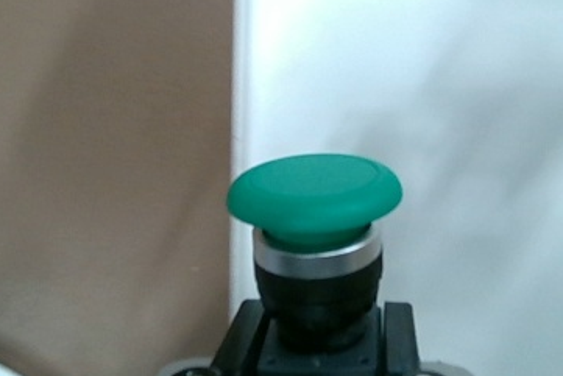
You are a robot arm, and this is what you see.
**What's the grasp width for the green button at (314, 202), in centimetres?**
3.6 centimetres

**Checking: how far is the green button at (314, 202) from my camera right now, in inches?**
4.9 inches

